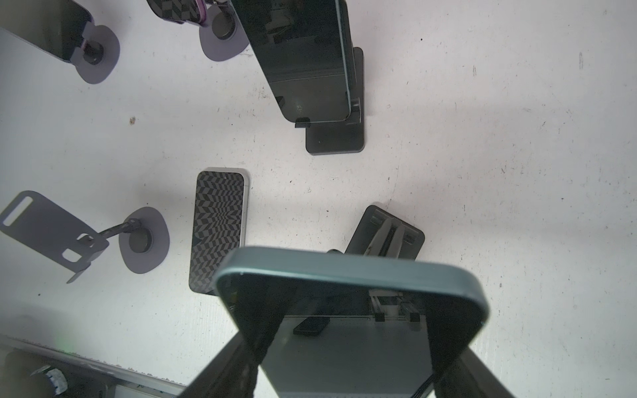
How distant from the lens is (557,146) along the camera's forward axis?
22.5 cm

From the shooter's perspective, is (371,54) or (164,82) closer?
(371,54)

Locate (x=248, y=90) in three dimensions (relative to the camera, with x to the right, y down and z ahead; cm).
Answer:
(-12.4, -15.3, 30.0)

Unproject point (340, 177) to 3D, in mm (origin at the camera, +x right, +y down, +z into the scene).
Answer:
(1, -36, 267)

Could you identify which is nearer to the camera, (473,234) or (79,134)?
(473,234)

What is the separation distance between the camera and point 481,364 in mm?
67

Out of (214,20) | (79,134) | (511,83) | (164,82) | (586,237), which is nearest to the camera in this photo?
(586,237)

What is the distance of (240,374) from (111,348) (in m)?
0.40

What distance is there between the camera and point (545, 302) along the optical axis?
219 millimetres

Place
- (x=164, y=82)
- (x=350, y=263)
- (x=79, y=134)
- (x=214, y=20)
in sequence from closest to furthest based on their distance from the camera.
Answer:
1. (x=350, y=263)
2. (x=214, y=20)
3. (x=164, y=82)
4. (x=79, y=134)

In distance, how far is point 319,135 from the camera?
26.6 centimetres

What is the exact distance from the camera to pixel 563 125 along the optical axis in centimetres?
22.5

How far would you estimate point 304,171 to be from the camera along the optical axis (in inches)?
10.86

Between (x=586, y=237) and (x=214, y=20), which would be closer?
(x=586, y=237)

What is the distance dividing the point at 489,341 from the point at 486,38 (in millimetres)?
306

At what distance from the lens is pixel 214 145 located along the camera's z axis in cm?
30.5

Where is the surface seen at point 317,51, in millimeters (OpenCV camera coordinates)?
(-18, -116, 173)

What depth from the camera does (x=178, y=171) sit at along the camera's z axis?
0.31 meters

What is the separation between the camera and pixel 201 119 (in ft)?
1.02

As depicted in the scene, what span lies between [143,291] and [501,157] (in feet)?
1.58

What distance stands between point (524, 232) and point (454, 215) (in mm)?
68

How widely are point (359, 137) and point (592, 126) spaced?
0.23 metres

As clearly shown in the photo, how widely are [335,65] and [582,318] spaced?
12.49 inches
